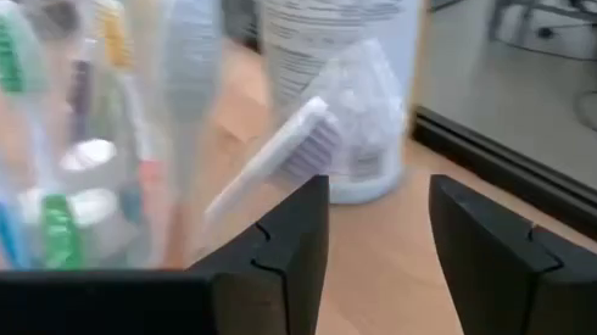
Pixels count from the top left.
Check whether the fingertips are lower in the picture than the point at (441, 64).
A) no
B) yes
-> B
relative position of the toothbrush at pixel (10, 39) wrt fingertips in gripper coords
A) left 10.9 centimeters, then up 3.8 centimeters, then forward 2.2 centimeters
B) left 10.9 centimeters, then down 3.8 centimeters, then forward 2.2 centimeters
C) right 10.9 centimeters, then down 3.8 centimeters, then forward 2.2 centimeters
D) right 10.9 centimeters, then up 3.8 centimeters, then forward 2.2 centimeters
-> A
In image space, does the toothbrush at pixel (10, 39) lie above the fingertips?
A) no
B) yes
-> B
